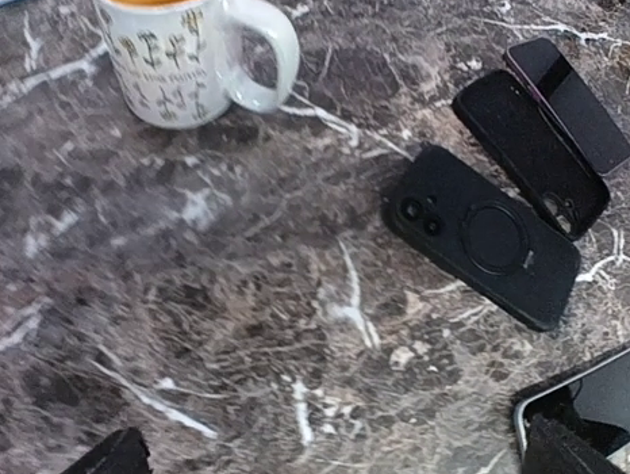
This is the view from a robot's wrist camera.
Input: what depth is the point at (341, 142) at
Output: About 32.3 centimetres from the camera.
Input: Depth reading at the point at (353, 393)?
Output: Depth: 27.1 centimetres.
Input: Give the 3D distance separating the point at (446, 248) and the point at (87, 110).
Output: Straight line: 27.2 centimetres.
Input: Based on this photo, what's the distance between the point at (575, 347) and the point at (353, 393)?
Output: That's roughly 17.1 centimetres.
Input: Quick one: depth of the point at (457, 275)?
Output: Around 29.9 centimetres.
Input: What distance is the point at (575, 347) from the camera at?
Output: Its depth is about 30.0 centimetres.
